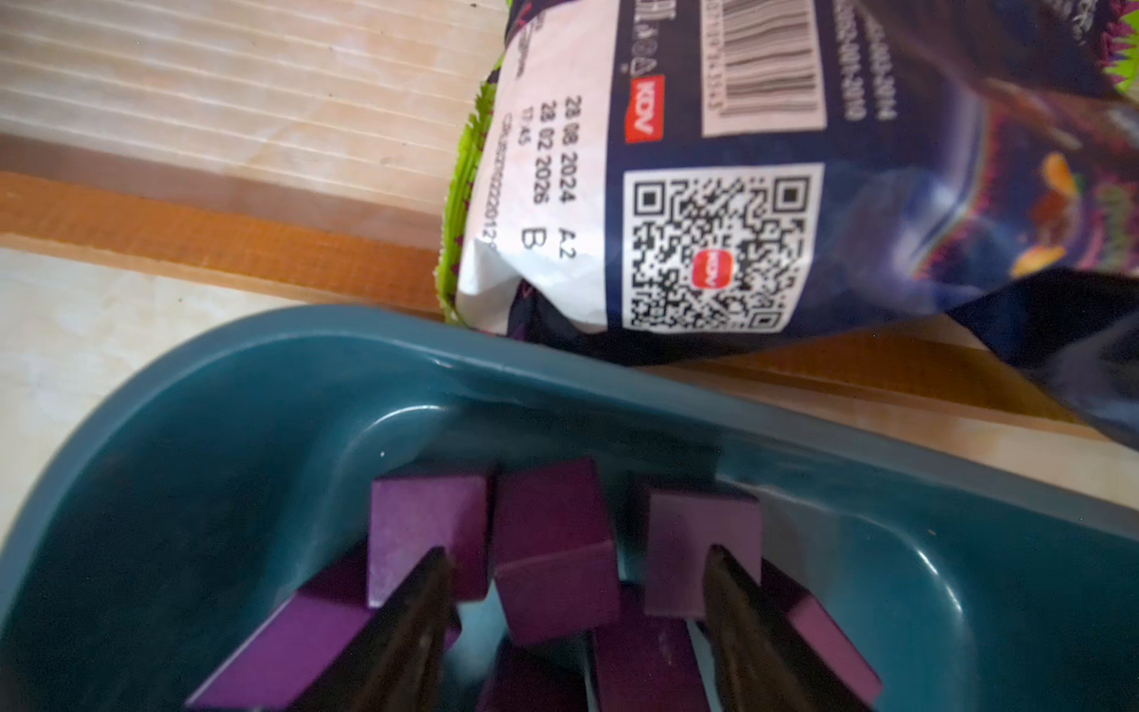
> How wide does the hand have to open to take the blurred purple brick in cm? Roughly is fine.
3
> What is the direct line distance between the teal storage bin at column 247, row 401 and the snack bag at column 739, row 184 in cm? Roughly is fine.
10
